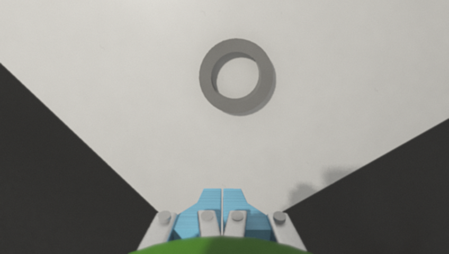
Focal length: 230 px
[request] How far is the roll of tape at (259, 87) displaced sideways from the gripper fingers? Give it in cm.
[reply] Estimate: 6 cm to the right.
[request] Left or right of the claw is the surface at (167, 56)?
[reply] I'd say left.
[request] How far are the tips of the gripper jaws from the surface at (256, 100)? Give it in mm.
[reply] roughly 279 mm
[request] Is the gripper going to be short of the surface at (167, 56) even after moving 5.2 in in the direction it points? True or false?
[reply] True.
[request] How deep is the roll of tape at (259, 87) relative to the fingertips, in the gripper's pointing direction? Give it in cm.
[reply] Approx. 27 cm.
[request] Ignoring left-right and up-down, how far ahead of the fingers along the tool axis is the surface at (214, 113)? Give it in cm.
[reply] 30 cm ahead.
